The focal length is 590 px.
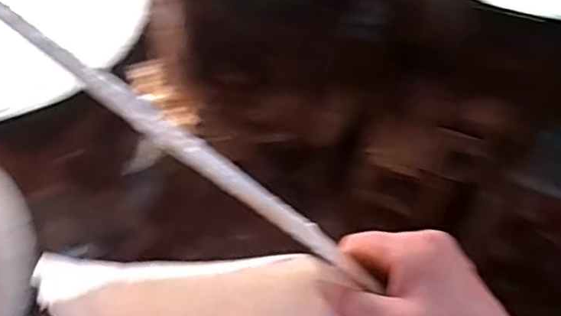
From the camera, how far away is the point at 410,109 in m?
1.005

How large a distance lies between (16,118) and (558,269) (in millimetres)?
914

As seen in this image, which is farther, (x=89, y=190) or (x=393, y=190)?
(x=393, y=190)

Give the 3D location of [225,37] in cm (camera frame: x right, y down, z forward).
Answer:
(-8.9, -19.5, 93.0)

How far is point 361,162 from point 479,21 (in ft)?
1.249

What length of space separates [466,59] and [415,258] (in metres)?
0.681

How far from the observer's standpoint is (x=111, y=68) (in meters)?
0.683

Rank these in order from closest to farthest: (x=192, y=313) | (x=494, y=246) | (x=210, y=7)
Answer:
1. (x=192, y=313)
2. (x=210, y=7)
3. (x=494, y=246)

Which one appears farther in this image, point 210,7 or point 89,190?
point 210,7

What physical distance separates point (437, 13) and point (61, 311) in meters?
0.699

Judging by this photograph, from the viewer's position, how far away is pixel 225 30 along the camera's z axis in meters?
0.923

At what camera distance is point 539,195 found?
3.388 ft

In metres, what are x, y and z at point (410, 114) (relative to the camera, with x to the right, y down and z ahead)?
(0.221, -0.076, 1.011)

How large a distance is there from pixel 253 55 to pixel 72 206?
366 mm

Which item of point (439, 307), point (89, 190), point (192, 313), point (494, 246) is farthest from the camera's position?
point (494, 246)

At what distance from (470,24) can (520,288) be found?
532 mm

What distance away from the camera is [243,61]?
951 mm

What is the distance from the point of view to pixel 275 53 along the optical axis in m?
0.956

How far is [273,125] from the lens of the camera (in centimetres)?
105.4

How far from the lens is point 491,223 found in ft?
3.687

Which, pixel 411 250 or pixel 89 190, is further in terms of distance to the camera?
pixel 89 190

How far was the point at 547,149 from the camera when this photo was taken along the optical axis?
1002 millimetres

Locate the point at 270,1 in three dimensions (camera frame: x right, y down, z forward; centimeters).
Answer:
(-1.7, -24.5, 90.7)
